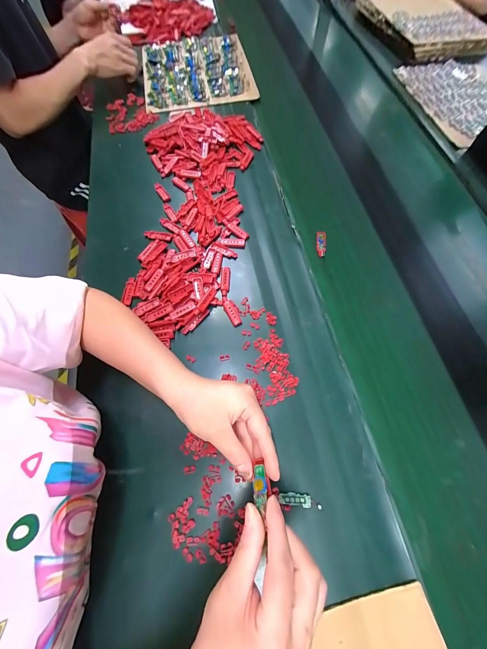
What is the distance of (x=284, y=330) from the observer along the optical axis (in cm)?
40.5

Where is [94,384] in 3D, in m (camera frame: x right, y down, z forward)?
(-0.227, 0.091, 0.382)

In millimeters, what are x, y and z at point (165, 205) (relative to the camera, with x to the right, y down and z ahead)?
(-159, -243, 514)

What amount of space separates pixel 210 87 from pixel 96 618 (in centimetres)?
108.8

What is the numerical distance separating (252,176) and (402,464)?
0.589 m

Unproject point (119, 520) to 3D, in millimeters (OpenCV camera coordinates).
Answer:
(-159, 251, 322)

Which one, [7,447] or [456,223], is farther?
[456,223]

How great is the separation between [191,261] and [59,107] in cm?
59.1

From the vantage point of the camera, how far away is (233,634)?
17.4 centimetres

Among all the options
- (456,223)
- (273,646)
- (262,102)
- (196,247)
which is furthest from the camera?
(262,102)

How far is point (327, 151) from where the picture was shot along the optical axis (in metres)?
0.948

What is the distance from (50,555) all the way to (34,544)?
0.73 inches

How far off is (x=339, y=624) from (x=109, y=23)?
1.320m

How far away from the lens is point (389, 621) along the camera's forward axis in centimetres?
27.2

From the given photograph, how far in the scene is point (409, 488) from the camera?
0.342m

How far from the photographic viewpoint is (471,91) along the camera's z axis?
27.15 inches

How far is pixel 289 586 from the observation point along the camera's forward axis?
0.179 meters

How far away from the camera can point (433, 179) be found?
63.8cm

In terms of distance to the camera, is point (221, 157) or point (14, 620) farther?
point (221, 157)

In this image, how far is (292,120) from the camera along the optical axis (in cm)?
77.2

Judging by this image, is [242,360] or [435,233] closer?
[242,360]

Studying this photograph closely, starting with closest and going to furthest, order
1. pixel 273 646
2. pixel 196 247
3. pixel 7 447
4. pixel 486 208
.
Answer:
pixel 273 646, pixel 7 447, pixel 196 247, pixel 486 208

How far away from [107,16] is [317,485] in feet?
3.924
